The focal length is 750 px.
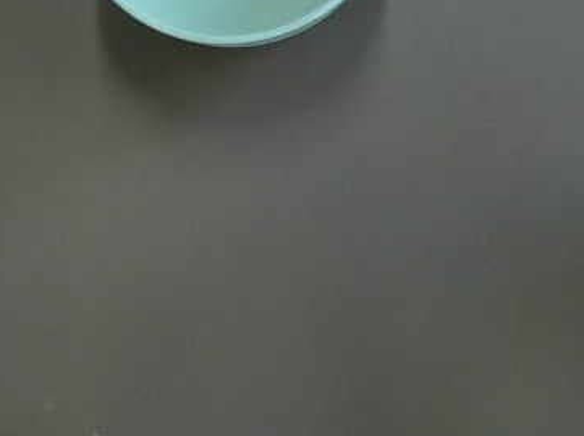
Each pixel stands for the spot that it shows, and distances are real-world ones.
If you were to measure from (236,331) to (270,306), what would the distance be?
2.0cm

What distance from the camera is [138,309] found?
0.355 m

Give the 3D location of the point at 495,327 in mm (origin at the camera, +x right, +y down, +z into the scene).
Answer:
(90, 48, 343)

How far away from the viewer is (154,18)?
32.5cm

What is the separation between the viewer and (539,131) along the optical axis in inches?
13.54

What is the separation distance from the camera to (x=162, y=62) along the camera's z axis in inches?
14.14

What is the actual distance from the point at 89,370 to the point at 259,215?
0.109 meters

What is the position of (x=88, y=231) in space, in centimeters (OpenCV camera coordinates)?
(-9.9, 0.7, 35.9)

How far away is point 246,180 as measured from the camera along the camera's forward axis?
0.353m

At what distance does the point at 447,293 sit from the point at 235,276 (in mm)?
97

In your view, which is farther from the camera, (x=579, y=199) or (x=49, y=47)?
(x=49, y=47)

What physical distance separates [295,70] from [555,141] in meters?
0.123

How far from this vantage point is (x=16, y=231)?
14.24 inches

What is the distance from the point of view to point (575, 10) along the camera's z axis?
0.345m

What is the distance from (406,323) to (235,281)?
81 millimetres

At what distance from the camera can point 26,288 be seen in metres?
0.360

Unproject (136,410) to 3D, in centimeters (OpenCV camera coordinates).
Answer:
(-7.3, 9.0, 35.4)

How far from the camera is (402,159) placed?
0.348 metres

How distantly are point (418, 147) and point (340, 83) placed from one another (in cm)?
4.7
